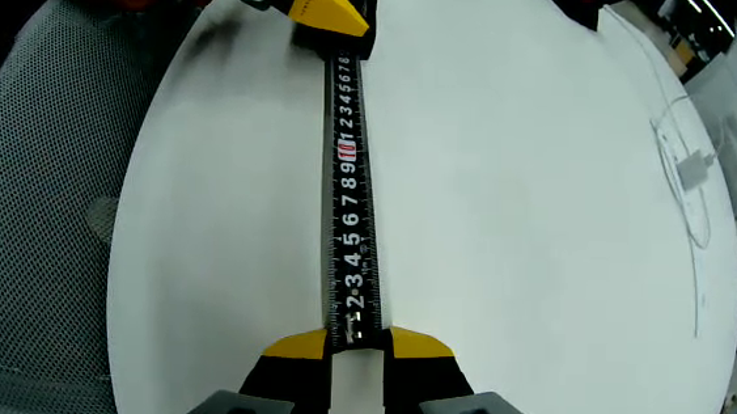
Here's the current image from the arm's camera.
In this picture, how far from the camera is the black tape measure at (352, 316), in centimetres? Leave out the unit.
10.7

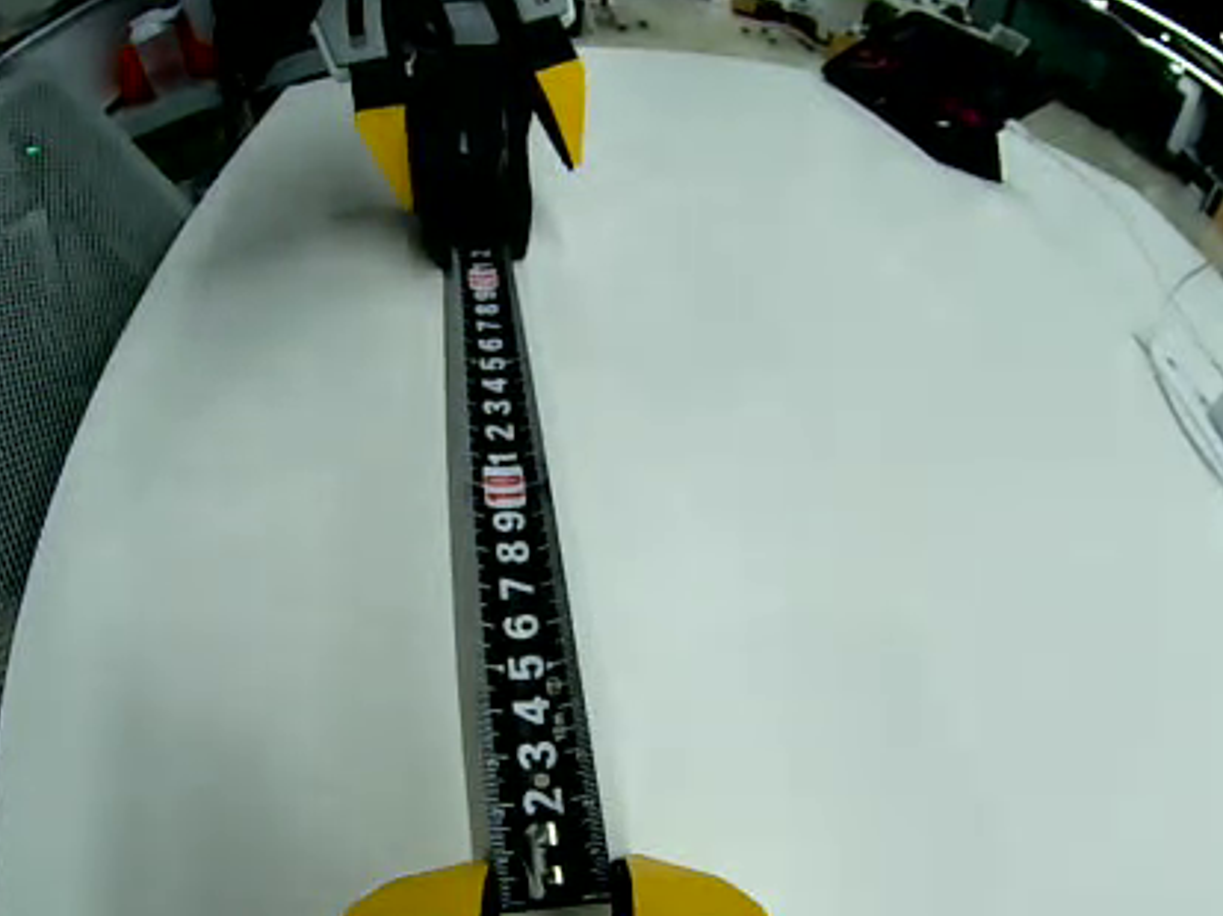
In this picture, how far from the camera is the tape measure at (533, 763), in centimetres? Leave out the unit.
12.9

